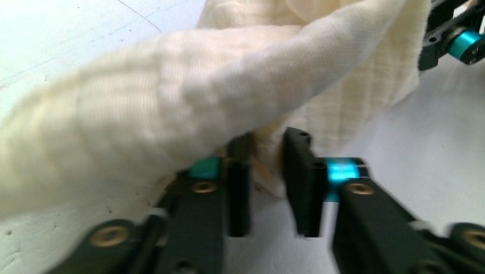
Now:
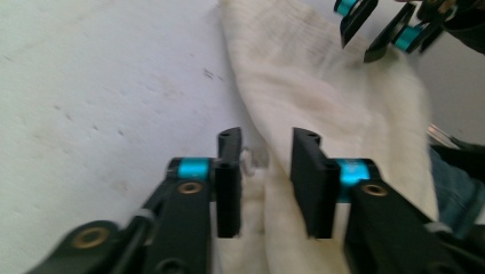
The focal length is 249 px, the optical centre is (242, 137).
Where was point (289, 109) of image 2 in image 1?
hidden
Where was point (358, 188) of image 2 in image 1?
on the gripper
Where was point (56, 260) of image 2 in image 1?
on the gripper
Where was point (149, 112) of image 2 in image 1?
hidden
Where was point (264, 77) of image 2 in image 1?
hidden
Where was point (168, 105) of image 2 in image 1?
hidden
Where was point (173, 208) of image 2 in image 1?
on the gripper
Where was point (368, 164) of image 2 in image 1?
on the gripper
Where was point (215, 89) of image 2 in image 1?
hidden
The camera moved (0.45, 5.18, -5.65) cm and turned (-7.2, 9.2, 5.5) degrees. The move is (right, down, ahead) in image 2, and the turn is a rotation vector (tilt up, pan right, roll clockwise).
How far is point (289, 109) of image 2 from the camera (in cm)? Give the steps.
Same point in image 1: hidden, so can't triangulate
Estimated depth ≈ 17.9 cm
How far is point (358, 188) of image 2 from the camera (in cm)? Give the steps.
Same point in image 1: it moves with the camera, so can't triangulate
Estimated depth ≈ 7.1 cm
